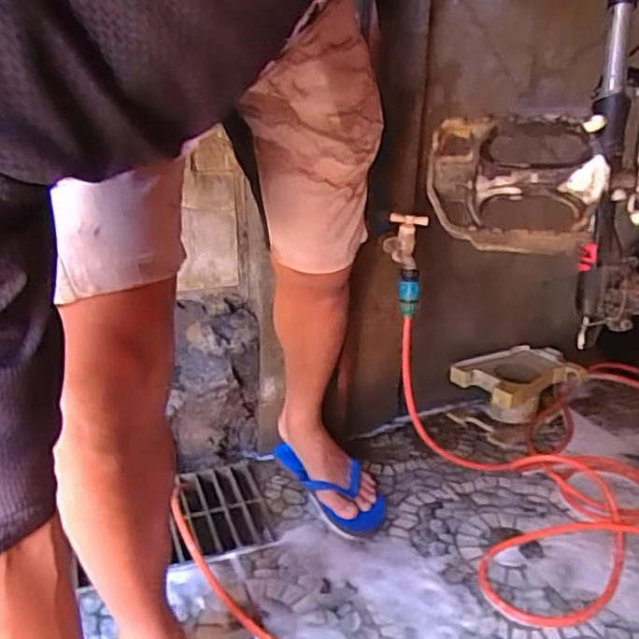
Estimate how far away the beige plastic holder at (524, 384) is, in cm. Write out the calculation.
Edge pixels: (449, 373), (583, 373)
Physical size ≈ 28.7 cm
Apparent size = 583 − 449 = 134 px
Focal length ≈ 620 px
Depth = focal length × physical size / apparent size = 620 × 28.7 / 134 = 132.8 cm
